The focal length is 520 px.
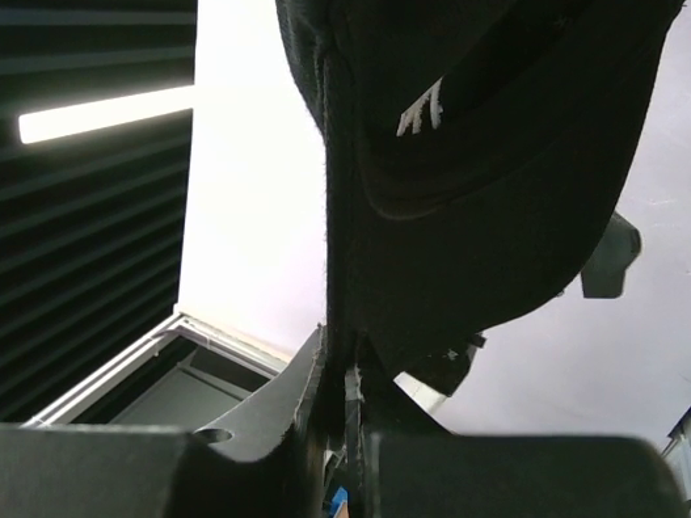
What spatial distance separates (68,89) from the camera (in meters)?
2.03

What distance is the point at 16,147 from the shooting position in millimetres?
1924

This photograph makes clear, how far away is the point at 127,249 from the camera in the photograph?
2.89m

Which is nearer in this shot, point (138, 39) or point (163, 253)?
point (138, 39)

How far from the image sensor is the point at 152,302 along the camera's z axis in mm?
3242

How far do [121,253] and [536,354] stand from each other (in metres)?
2.54

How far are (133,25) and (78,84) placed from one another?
1.118 ft

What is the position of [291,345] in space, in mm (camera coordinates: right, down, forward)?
(-108, 174, 1032)

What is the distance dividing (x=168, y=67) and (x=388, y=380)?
2.73m

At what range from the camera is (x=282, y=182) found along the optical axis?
2.917 ft

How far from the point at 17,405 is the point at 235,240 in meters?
2.16

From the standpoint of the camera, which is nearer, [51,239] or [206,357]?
[206,357]

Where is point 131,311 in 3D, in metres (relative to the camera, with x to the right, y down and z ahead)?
(-1.263, 0.311, 3.060)

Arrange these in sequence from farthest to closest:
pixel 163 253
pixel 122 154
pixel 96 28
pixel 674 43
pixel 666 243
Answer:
pixel 163 253, pixel 122 154, pixel 96 28, pixel 666 243, pixel 674 43

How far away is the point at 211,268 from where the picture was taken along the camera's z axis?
1037 millimetres

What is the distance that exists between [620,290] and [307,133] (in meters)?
0.62

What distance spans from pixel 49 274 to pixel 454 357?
234.0 cm

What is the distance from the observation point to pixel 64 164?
7.122 feet

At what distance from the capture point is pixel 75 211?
94.43 inches

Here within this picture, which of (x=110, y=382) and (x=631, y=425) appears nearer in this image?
(x=631, y=425)

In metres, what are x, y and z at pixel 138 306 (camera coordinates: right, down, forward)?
(-1.238, 0.284, 3.098)

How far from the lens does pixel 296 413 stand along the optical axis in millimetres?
92

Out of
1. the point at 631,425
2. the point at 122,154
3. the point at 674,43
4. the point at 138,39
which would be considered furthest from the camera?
the point at 122,154
